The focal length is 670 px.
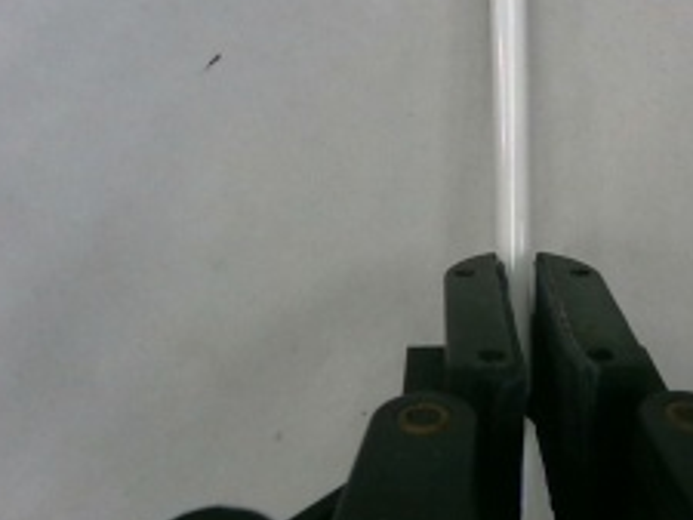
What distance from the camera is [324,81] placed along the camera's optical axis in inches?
4.87

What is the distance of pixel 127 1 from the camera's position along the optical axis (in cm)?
12.8

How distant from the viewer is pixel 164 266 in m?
0.124

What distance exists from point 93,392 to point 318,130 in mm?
60

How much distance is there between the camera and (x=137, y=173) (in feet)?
0.412

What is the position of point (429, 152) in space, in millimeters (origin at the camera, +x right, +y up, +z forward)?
(15, 20, 121)

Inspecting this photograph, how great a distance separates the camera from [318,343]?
12.0cm

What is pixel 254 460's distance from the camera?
4.72 inches

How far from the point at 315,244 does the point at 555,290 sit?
0.048 meters

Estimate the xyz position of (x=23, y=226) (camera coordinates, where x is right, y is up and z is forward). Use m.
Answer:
(-0.055, 0.006, 0.127)

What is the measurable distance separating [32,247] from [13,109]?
2.5cm

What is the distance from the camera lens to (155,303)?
0.124m

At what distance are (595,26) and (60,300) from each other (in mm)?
108

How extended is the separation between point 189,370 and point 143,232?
0.026 meters

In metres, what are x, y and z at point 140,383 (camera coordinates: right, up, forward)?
(-0.035, -0.021, 0.123)

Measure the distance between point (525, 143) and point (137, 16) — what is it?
7.3 centimetres

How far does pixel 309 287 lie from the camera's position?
12.1 centimetres

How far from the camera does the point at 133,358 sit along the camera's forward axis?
12.3 centimetres
